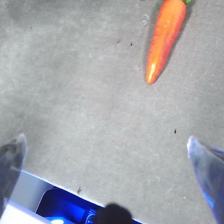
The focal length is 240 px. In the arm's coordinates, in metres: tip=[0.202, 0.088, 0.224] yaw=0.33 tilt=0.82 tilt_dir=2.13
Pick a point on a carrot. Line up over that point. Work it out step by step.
Carrot: pixel (165, 32)
Where the gripper would land: (145, 179)
Offset right in the picture ≈ 0.047 m
Offset up in the picture ≈ 0.208 m
Picture right, in the arm's axes = (cos(yaw), sin(yaw)) = (cos(0.33), sin(0.33)) = (0.946, 0.324)
Picture up, in the arm's axes = (-sin(yaw), cos(yaw)) = (-0.324, 0.946)
Move = offset right × picture right + offset up × picture up = 0.047 × (0.946, 0.324) + 0.208 × (-0.324, 0.946) = (-0.023, 0.212) m
Goal = tip + move = (0.202, 0.088) + (-0.023, 0.212) = (0.179, 0.300) m
Distance to move = √((-0.023)² + 0.212²) = 0.213 m
Lined up already (within 0.02 m)? 0.213 ≥ 0.02, so no
